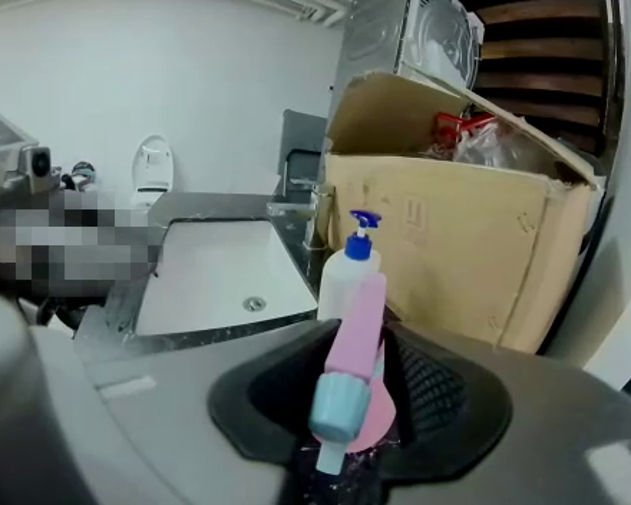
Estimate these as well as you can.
Tell me the distance from the viewpoint to the spot at x=340, y=121. Measure in inches. Leave out the unit.
Answer: 17.7
Tell me the distance from the viewpoint to the spot at x=311, y=277. Measure in inches. Leave out the unit.
Answer: 18.7
Tell me the distance from the viewpoint to the spot at x=415, y=182. Measure in inches. Leave out the unit.
Answer: 9.8
Tell me the distance from the viewpoint to the spot at x=261, y=59. Measure in inches. Leave out the unit.
Answer: 69.4
Tell me the distance from the viewpoint to the spot at x=310, y=151. Measure in inches. Leave out the unit.
Answer: 89.7
Tell me the distance from the viewpoint to the spot at x=297, y=121. Measure in inches. Leave out the unit.
Answer: 81.3
